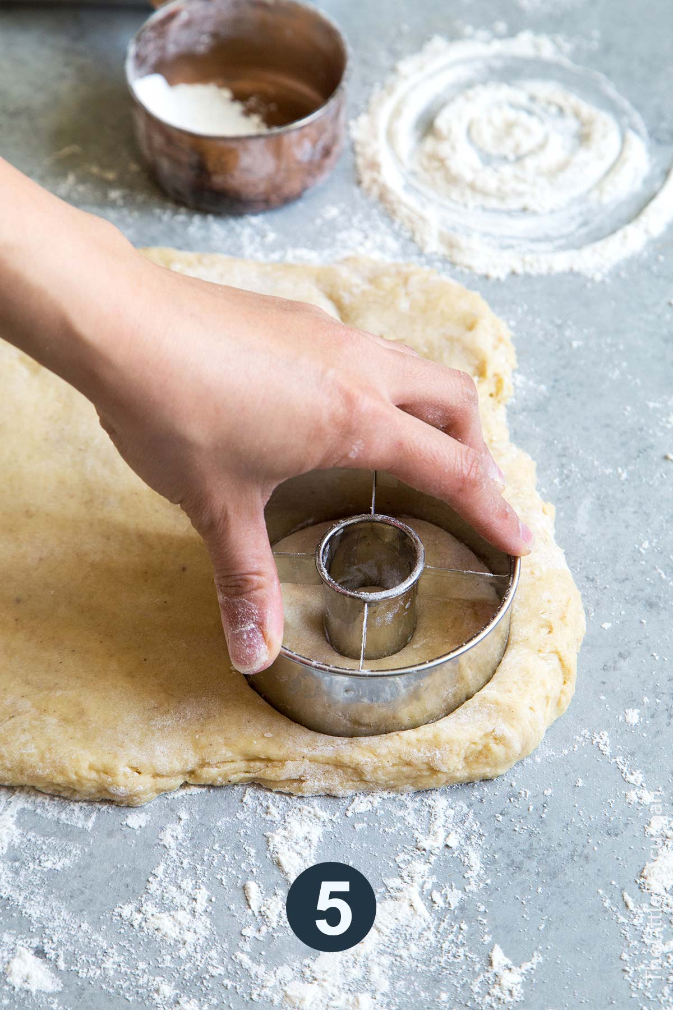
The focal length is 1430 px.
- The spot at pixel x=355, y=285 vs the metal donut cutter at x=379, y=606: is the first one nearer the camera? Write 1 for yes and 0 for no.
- 0
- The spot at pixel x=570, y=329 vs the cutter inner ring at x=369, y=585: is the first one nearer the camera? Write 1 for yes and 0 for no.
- 0
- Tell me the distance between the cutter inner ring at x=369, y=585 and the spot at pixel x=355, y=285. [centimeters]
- My estimate is 13.1 cm.
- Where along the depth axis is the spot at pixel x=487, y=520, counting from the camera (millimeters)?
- Roughly 433 mm.
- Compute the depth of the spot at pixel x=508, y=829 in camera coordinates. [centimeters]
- Its depth is about 44.5 cm.
